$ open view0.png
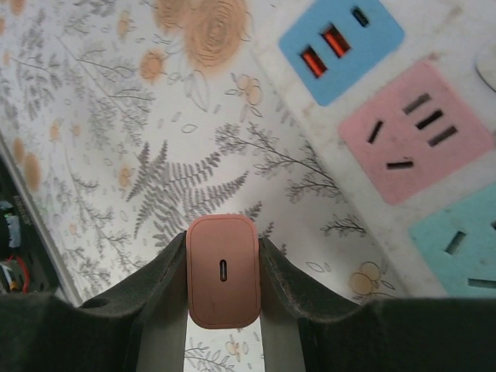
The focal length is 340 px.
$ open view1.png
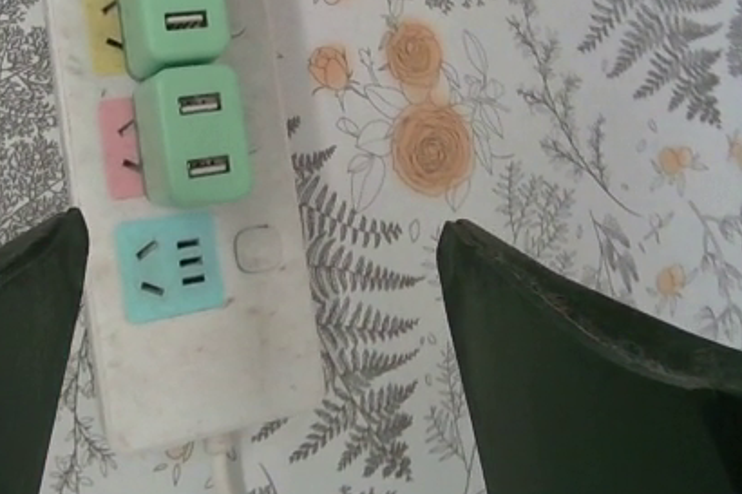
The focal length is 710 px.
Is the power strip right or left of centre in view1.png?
left
